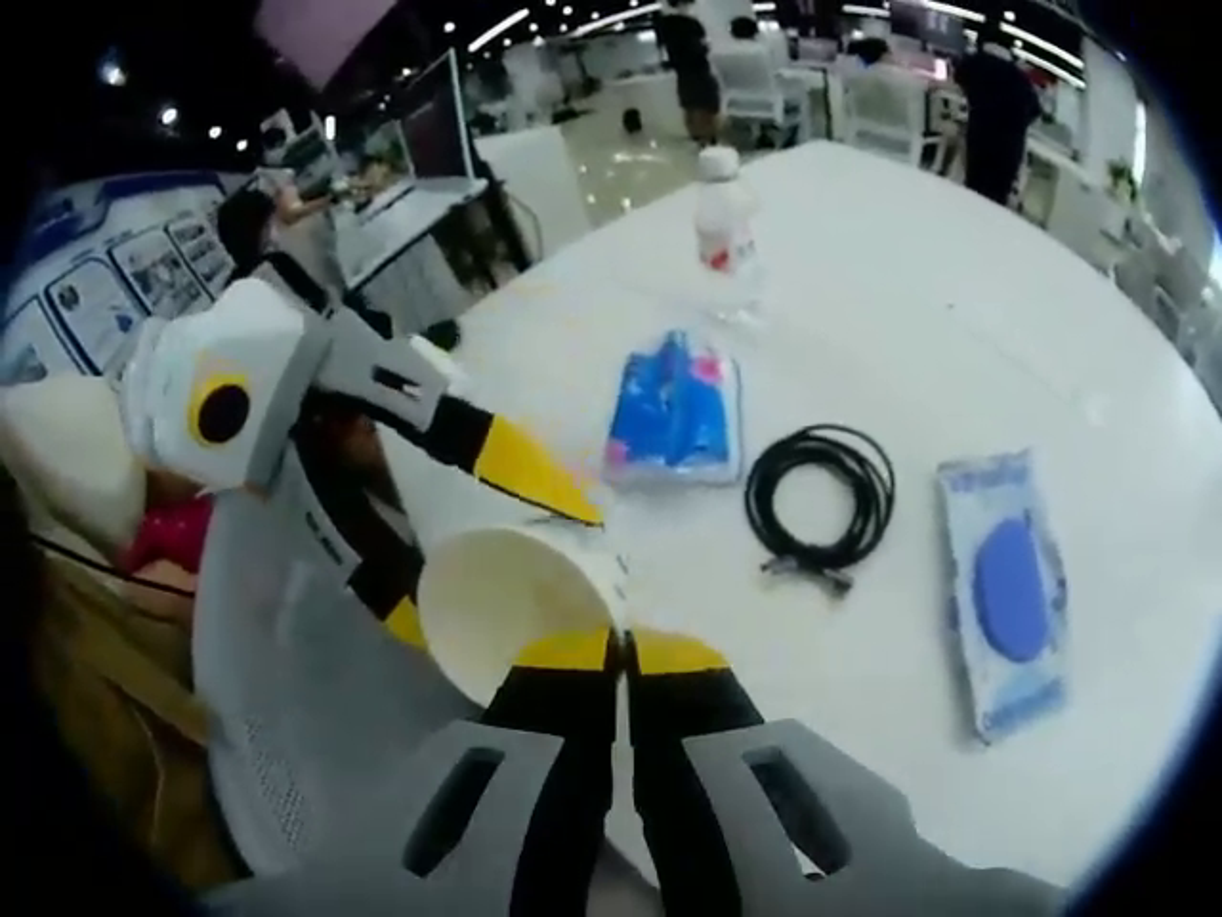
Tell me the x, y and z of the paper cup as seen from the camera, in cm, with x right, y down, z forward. [-3.4, 4.3, 11.8]
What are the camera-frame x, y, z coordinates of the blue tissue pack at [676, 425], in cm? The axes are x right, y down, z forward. [4.2, -1.9, 29.6]
